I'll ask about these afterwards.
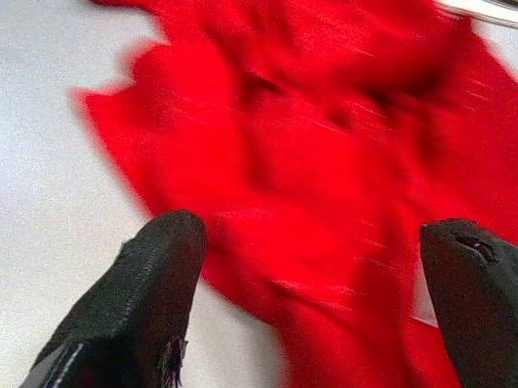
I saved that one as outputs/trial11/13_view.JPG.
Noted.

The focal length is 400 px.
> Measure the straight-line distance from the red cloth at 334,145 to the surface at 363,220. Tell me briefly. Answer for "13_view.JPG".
Roughly 0.039 m in a straight line.
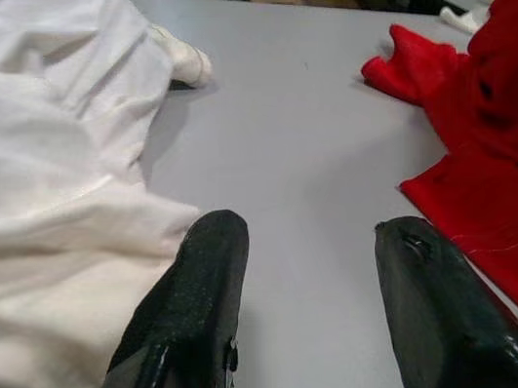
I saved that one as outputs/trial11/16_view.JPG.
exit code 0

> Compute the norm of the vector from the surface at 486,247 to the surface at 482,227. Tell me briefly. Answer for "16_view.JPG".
approx 0.019 m
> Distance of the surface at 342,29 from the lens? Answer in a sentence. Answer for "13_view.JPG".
It's 0.248 m away.
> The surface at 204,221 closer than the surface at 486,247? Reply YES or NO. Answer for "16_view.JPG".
YES.
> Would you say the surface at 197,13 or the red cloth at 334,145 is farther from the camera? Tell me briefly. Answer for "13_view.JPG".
Farther: the surface at 197,13
